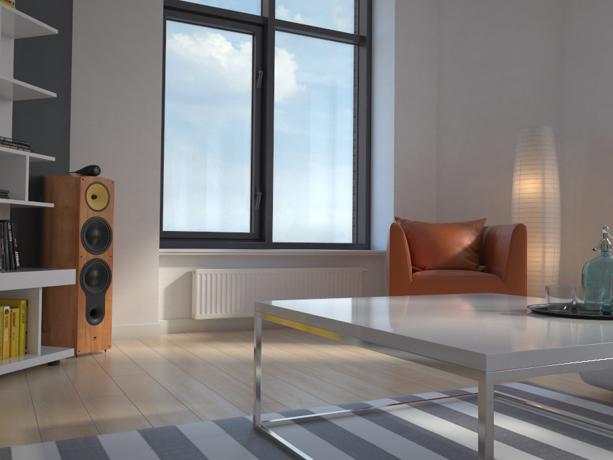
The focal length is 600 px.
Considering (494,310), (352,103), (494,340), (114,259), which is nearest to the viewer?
(494,340)

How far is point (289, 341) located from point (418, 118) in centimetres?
232

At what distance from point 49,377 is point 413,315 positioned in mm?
1936

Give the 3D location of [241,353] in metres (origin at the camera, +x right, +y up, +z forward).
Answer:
(-0.38, -0.72, 3.53)

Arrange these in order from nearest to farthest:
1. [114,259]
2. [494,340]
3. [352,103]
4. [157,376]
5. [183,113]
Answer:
[494,340], [157,376], [114,259], [183,113], [352,103]

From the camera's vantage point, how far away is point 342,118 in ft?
17.5

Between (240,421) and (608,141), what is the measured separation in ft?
12.2

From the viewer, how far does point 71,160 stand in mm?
3829

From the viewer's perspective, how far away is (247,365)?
10.4 feet

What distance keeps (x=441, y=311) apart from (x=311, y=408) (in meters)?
0.78

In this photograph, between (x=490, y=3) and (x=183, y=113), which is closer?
(x=183, y=113)

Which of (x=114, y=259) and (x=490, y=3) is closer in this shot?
(x=114, y=259)

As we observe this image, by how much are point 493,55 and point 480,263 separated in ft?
6.07

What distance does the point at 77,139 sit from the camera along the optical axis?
12.6 feet

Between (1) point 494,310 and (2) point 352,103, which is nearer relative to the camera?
(1) point 494,310

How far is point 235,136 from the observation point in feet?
15.9

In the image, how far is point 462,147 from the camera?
5155mm

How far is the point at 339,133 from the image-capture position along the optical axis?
209 inches

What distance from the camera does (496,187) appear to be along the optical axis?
507 centimetres

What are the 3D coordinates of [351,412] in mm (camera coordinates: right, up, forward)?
(167, -674, 2222)

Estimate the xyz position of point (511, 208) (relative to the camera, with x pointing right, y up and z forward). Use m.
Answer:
(1.70, 0.17, 5.03)

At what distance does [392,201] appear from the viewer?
16.4 feet

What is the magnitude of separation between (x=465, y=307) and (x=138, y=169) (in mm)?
2726
